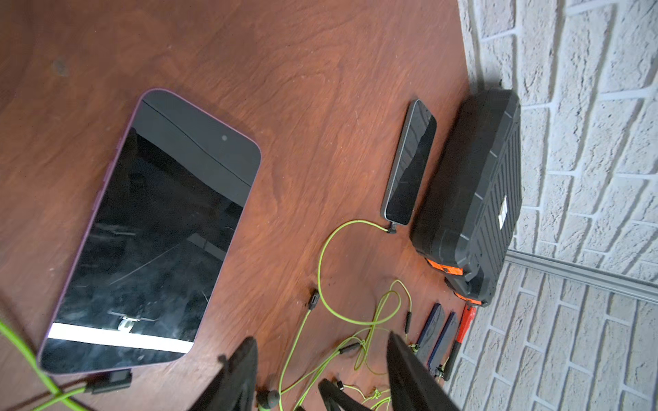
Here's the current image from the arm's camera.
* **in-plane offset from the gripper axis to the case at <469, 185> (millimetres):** 208 right, 30 down
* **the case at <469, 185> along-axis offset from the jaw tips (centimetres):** 24.7
